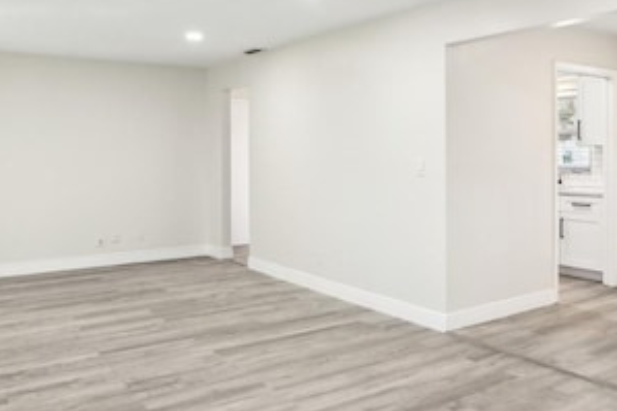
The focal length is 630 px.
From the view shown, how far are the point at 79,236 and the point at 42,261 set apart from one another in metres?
0.48

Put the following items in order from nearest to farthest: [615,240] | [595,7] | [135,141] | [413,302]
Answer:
[595,7], [413,302], [615,240], [135,141]

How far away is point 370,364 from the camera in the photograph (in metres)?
4.16

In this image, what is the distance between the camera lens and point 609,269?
20.3ft

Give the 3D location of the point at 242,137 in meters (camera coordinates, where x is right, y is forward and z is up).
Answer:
(-0.96, 9.66, 1.05)

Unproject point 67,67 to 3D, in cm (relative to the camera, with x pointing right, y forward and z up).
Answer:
(-285, 779, 167)

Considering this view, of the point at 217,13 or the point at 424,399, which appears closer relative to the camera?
the point at 424,399

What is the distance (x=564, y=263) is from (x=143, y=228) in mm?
5215

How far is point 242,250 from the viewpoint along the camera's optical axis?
364 inches

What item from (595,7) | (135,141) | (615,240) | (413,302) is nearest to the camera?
(595,7)

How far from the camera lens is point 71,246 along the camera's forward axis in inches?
315

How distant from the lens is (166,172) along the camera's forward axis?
8.54m

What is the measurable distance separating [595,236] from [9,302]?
5.78m

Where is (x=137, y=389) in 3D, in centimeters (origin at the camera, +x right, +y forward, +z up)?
(-98, 391, -106)

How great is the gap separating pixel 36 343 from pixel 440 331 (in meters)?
2.98

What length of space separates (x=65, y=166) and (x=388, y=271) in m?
4.49

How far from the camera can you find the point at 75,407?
368 centimetres

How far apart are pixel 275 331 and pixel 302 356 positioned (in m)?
0.66

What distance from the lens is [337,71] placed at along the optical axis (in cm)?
587

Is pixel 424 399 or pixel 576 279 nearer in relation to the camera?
pixel 424 399

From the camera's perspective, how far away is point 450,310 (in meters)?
4.81

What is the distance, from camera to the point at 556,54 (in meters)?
5.44

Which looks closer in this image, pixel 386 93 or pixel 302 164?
pixel 386 93
